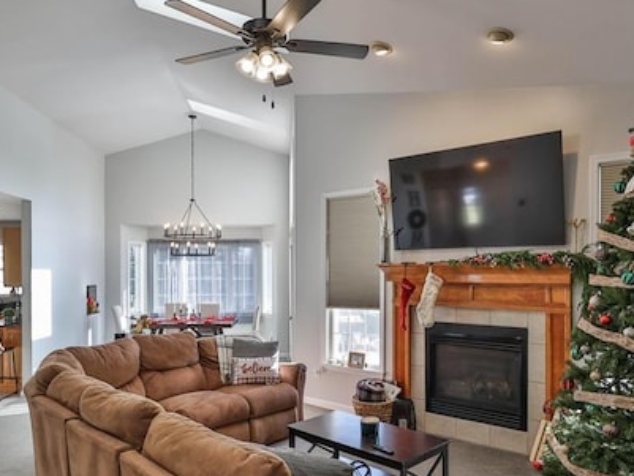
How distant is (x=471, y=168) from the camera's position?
453cm

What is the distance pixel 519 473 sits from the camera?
12.0ft

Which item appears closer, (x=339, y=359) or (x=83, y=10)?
(x=83, y=10)

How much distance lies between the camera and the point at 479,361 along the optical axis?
4522 millimetres

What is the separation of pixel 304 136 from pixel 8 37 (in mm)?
2965

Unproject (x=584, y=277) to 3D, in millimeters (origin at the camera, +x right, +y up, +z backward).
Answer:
(2130, -324, -3962)

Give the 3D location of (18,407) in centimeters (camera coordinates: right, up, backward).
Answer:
(-338, -192, -540)

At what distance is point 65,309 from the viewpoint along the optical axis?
22.7ft

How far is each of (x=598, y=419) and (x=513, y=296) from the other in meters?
1.95

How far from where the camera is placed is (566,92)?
425 cm

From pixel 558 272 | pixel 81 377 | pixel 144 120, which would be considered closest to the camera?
pixel 81 377

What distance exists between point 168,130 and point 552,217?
6383mm

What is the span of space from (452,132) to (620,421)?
10.1 feet

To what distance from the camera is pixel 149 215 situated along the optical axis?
28.8ft

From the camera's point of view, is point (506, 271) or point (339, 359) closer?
point (506, 271)

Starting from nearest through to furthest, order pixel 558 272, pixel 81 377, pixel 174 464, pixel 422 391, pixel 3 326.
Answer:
1. pixel 174 464
2. pixel 81 377
3. pixel 558 272
4. pixel 422 391
5. pixel 3 326

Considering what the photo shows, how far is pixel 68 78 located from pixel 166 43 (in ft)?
4.51

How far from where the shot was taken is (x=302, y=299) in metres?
5.70

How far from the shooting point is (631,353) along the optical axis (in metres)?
2.42

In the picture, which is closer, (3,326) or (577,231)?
(577,231)

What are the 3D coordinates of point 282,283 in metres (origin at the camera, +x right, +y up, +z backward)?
(-0.64, -0.85, -9.00)

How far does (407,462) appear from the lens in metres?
2.72

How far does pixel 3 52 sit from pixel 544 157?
4960 mm
